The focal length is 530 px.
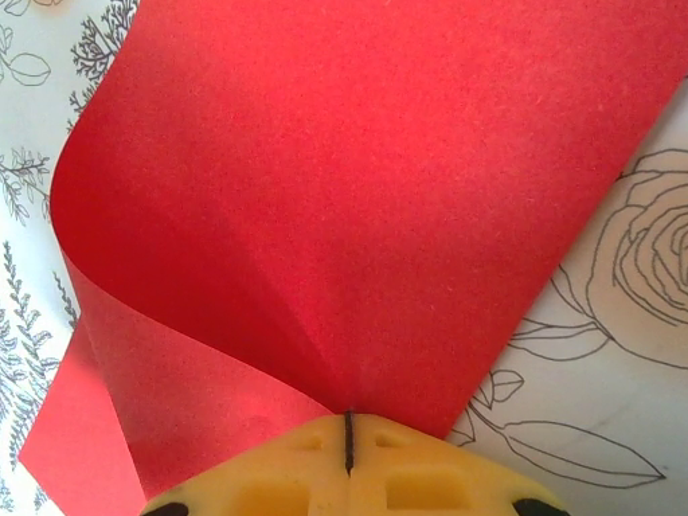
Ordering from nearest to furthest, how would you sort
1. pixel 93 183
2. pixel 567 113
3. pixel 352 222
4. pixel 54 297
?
pixel 567 113 < pixel 352 222 < pixel 93 183 < pixel 54 297

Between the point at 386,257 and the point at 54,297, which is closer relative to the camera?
the point at 386,257

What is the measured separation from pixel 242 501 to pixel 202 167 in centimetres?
6.0

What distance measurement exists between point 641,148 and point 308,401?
0.068m

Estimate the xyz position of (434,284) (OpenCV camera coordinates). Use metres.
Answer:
(0.014, 0.004, 0.079)

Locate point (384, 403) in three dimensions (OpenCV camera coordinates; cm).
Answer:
(0.7, 2.5, 8.9)

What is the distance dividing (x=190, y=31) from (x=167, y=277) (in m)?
0.048

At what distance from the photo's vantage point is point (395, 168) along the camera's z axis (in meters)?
0.079

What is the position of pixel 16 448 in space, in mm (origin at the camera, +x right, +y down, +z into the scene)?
(-118, 69, 189)

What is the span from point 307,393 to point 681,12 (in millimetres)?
80

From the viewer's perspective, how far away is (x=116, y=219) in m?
0.110

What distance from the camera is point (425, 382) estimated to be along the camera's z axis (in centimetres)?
8.4

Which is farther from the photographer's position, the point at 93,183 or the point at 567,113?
the point at 93,183

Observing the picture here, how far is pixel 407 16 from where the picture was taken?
2.84 inches

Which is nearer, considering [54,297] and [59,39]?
[59,39]

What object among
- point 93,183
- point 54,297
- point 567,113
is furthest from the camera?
point 54,297

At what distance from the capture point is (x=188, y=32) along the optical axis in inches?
3.76

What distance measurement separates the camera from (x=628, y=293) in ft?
0.217

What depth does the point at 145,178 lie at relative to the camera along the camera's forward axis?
0.108m

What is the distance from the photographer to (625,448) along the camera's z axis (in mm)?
70

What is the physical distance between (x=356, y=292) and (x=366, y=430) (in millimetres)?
22

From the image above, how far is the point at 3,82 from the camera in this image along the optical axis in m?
0.144
